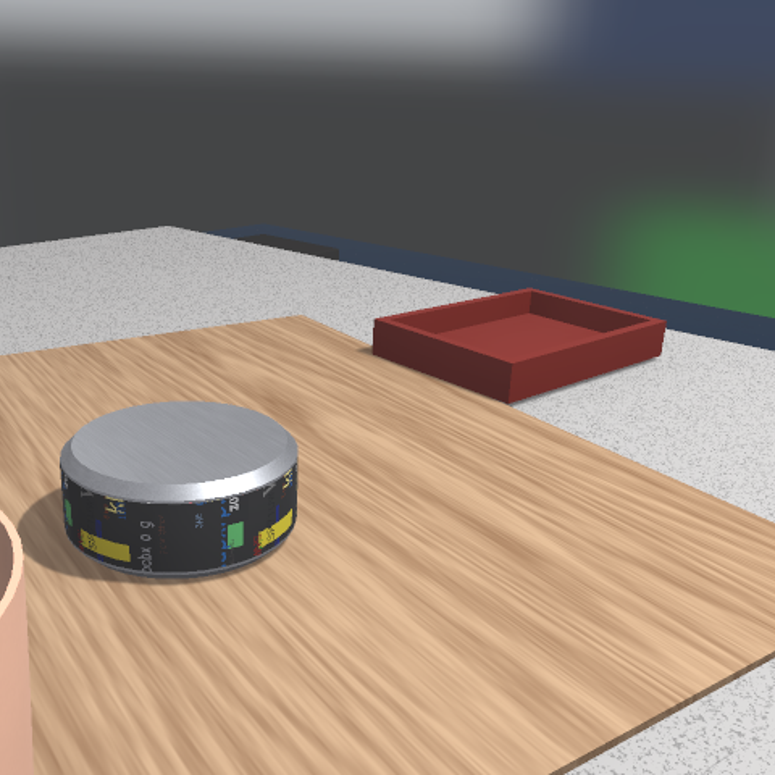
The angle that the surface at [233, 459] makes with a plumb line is 90°.
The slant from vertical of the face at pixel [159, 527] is 0°.
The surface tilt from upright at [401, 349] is 0°.
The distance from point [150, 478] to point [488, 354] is 23.9 centimetres.
